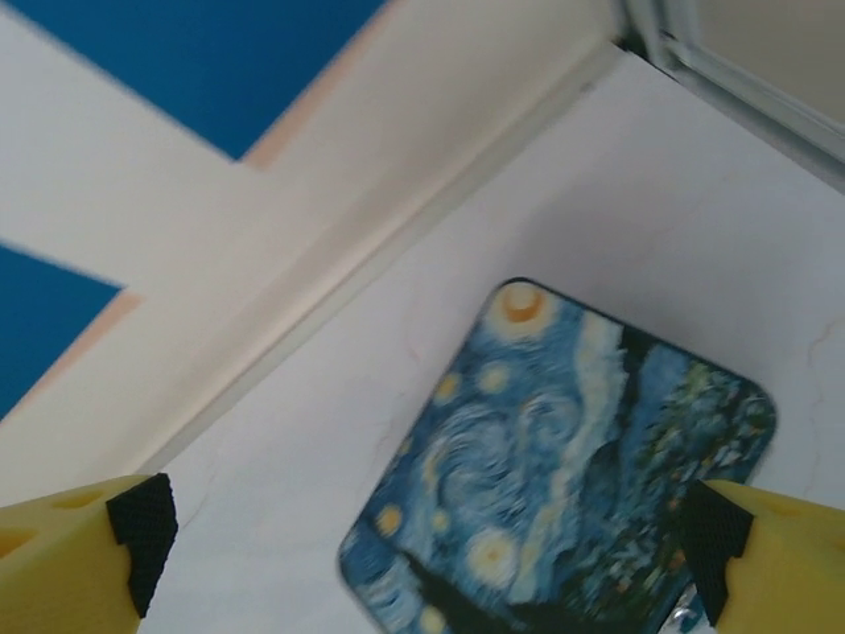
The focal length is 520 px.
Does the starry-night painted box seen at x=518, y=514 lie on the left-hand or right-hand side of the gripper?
right
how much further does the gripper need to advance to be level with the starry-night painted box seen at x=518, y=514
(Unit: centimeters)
approx. 8.5 cm
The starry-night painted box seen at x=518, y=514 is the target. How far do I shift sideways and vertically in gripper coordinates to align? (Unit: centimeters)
right by 3.8 cm, then down by 9.6 cm
